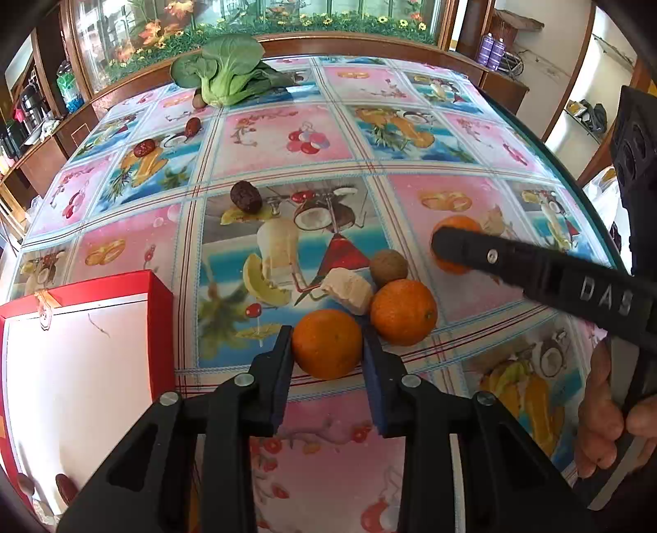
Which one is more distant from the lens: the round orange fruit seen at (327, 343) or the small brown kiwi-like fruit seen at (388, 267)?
the small brown kiwi-like fruit
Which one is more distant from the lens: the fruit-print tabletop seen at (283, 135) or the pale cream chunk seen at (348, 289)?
the fruit-print tabletop
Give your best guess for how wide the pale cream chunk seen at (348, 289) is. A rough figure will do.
2 cm
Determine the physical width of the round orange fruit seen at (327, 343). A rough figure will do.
3 cm
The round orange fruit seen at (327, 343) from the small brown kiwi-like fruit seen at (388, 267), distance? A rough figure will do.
5 cm
